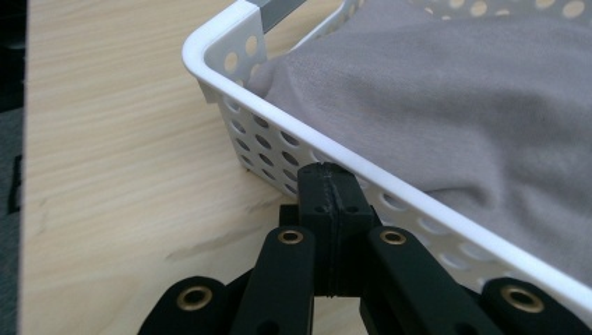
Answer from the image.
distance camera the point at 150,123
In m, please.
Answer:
Approximately 0.187 metres.
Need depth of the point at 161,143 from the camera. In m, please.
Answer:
Approximately 0.180 metres.
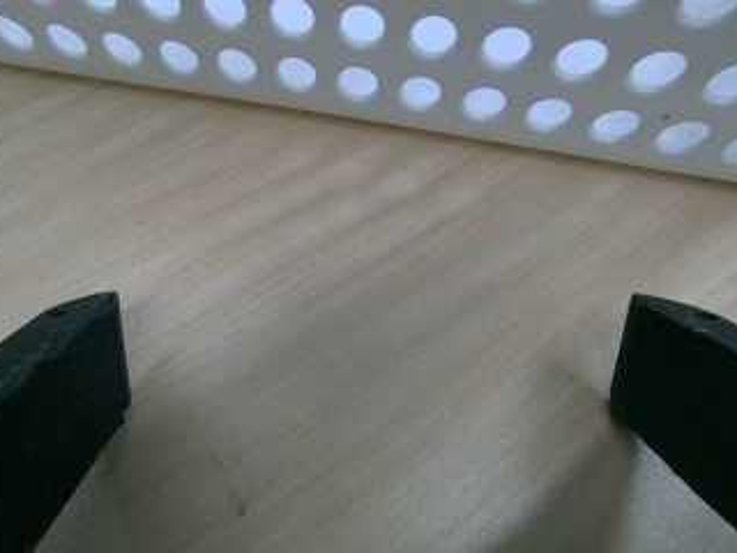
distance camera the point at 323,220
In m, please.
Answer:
Approximately 0.115 metres.
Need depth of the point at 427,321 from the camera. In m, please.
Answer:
Approximately 0.106 metres.
